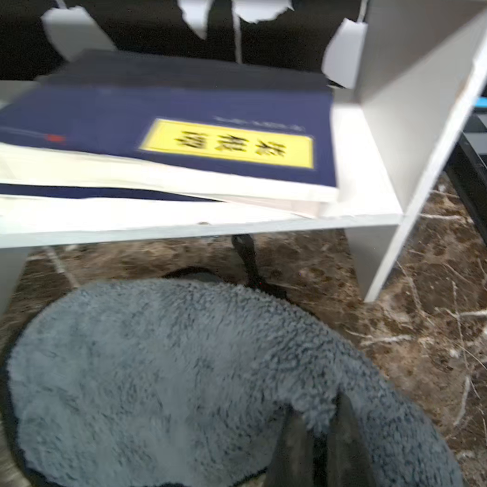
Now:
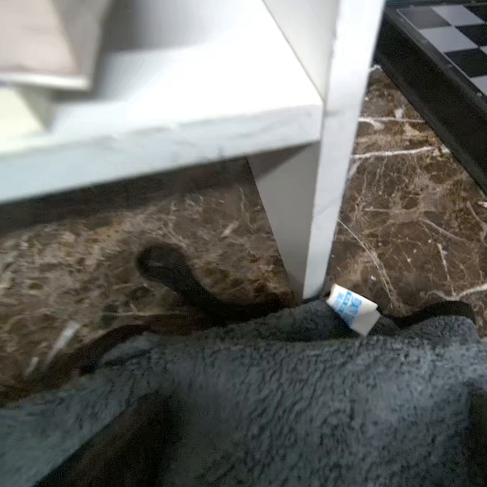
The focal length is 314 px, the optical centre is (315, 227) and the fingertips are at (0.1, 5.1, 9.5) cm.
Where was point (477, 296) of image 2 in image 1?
[471, 317]
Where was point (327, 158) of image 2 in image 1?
[402, 230]
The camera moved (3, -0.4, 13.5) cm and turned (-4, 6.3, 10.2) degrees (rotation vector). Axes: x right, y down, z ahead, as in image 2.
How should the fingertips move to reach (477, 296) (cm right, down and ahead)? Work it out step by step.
Match in image 1: (471, 317)
Lens distortion: small
With the camera's turn undone = (471, 317) rotated by (4, -6.3, -10.2) degrees = (439, 266)
Parallax in x = 439 − 477 = -38 px
Pixels from centre = 439 − 315 = 124 px
Depth = (focal length × move right − pixels from centre × move ahead) / parallax = (314 × 3 − 124 × 13.5) / (-38) = (942 − 1674) / (-38) = -732 / (-38) = 19.3 cm
Right of the camera ≈ 10.0 cm
Down from the camera ≈ 3.9 cm
From the fingertips = (right, down, depth) − fingertips = (10.0, 3.9, 19.3) − (0.1, 5.1, 9.5) = (9.9, -1.2, 9.8) cm
Between the fingers? no
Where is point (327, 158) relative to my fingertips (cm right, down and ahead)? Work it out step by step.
Match in image 1: (402, 230)
Lens distortion: small, but non-square pixels can throw off triangulation
Depth by eye ≈ 8.7 cm
Right of the camera = (x − centre x) × depth / focal length = (327 − 315) × 8.7 / 314 = 0.3 cm
Down from the camera = (y − centre y) × depth / focal length = (158 − 227) × 8.7 / 314 = -1.9 cm
From the fingertips = (right, down, depth) − fingertips = (0.3, -1.9, 8.7) − (0.1, 5.1, 9.5) = (0.2, -7.0, -0.8) cm
Between the fingers? no
